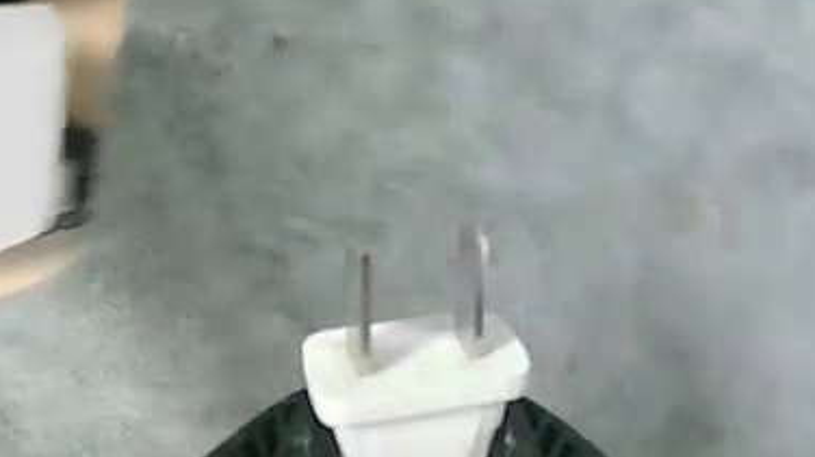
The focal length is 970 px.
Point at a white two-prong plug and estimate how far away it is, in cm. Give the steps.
Position in the image: (410, 395)
Edges: (344, 453), (521, 393)
Size in pixels = √((521 − 344)² + (453 − 393)²) = 187 px
Physical size ≈ 2.3 cm
Depth = focal length × physical size ÷ size in pixels = 970 × 2.3 ÷ 187 = 11.9 cm
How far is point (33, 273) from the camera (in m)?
0.218
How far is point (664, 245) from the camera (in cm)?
16.6
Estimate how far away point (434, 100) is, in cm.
17.1
